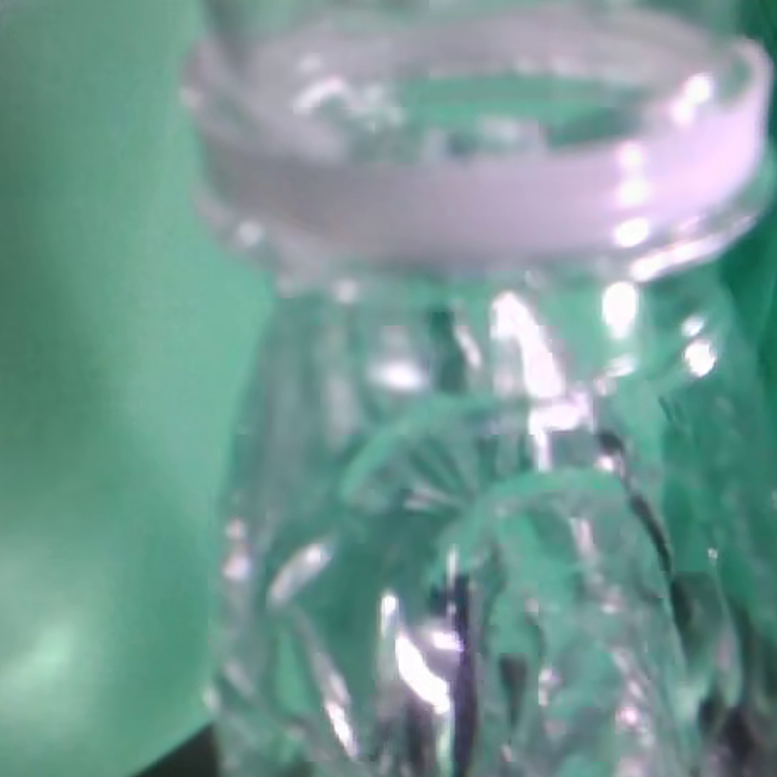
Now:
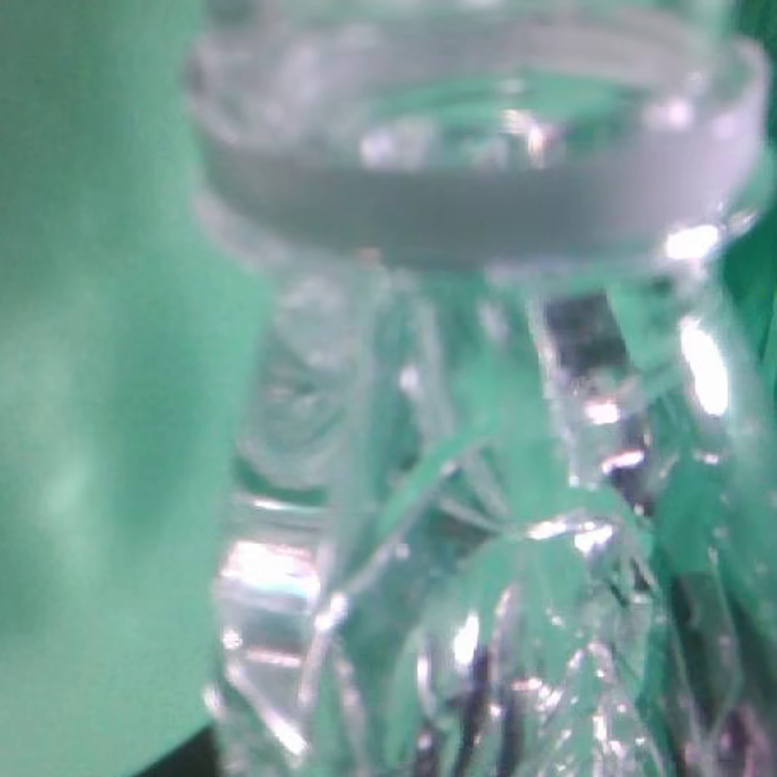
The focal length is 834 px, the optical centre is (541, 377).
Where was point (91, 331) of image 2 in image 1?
[103, 478]
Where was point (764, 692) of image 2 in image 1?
on the gripper
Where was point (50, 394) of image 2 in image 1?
[82, 546]
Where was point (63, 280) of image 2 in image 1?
[63, 440]
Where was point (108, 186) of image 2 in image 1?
[79, 344]
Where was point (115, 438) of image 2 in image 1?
[157, 569]
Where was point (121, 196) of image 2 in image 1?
[95, 349]
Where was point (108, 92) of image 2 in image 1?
[53, 260]
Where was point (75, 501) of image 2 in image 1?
[137, 636]
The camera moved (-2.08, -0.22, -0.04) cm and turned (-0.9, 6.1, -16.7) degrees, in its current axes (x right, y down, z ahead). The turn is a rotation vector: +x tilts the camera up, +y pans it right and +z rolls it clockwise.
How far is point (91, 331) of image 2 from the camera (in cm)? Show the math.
In image 1: (103, 478)
Lens distortion: small
Without the rotation = (103, 478) rotated by (0.9, -6.1, 16.7) degrees = (-26, 319)
Disparity in x = -26 − 91 = -117 px
Pixels from centre = -26 − 541 = -567 px
Depth = (focal length × move right − pixels from centre × move ahead) ÷ disparity = (834 × (-2.08) − (-567) × (-0.04)) ÷ (-117) = (-1734.72 − 22.68) ÷ (-117) = -1757.4 ÷ (-117) = 15.0 cm
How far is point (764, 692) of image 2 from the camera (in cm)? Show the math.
In image 1: it moves with the camera, so can't triangulate
Depth by eye ≈ 8.3 cm
